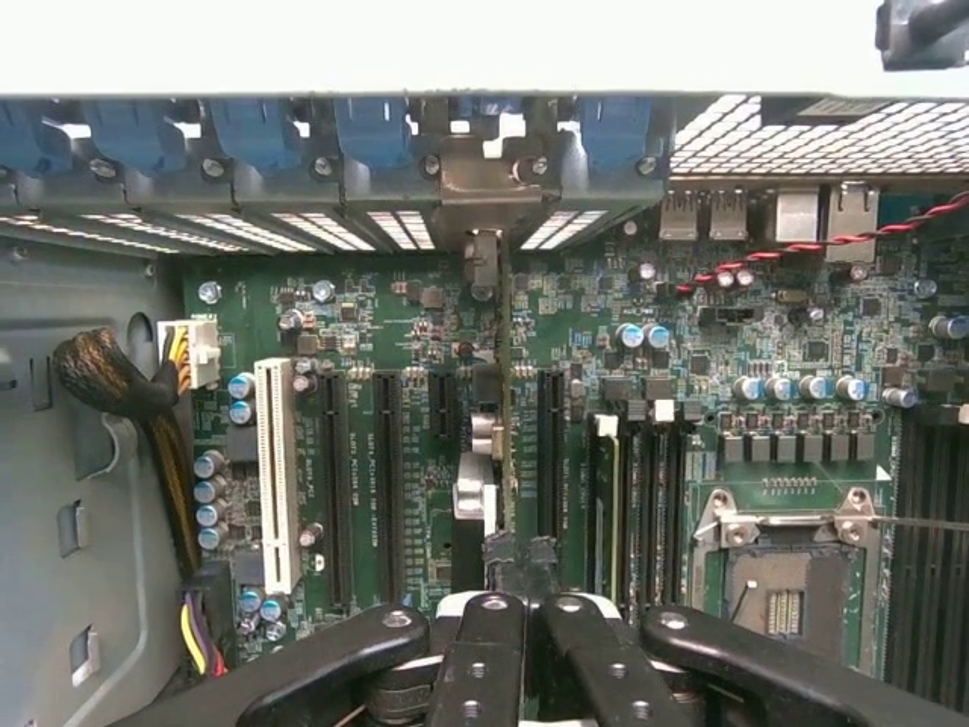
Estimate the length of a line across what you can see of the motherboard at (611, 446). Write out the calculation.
Physical size ≈ 27.3 cm
Edges: (194, 435), (899, 454)
Size in the image = sqrt((899 - 194)^2 + (454 - 435)^2) = 705 px
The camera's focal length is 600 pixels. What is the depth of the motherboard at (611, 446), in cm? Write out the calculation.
Distance = focal length * physical size / size in the image = 600 * 27.3 / 705 = 23.2 cm
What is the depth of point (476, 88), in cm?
7.1
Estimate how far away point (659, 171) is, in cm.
11.3
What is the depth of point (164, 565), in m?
0.215
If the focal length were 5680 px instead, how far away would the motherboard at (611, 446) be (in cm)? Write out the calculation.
Distance = focal length * physical size / size in the image = 5680 * 27.3 / 705 = 219.9 cm
